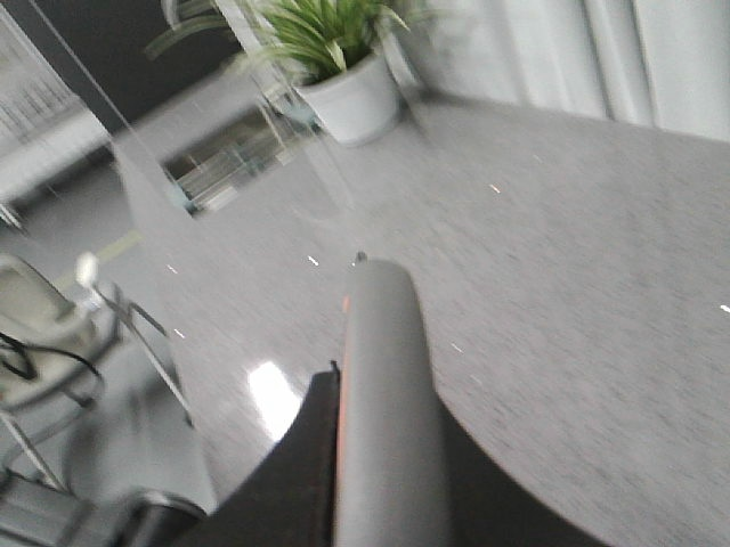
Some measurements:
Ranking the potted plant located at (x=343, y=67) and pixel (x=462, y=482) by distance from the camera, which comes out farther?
The potted plant located at (x=343, y=67).

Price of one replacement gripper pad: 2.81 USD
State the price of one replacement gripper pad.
One replacement gripper pad costs 2.81 USD.

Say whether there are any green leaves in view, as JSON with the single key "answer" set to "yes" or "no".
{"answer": "yes"}

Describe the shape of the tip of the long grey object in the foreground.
It is smoothly rounded.

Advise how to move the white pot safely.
Grip it firmly around its sides and keep it upright so that nothing spills and the leaves aren't crushed.

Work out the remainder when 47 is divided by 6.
The remainder is 5.

